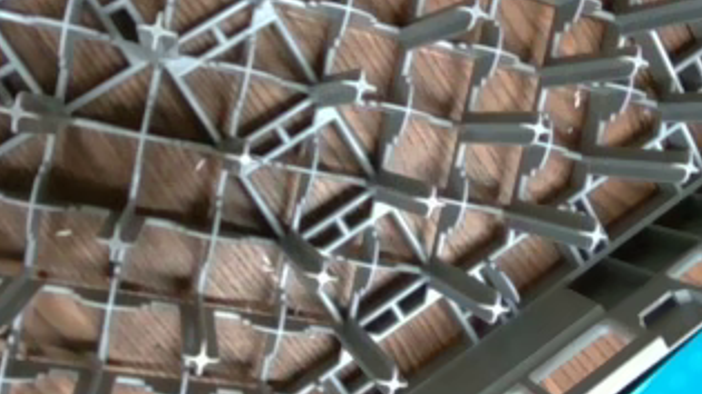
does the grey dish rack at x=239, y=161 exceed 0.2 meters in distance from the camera Yes
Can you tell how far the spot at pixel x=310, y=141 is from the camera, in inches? 13.6
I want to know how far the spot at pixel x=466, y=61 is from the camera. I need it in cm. 36.4
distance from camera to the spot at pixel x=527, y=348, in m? 0.345
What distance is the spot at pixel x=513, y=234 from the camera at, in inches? 14.6
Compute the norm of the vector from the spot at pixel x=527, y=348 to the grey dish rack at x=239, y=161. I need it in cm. 16.3
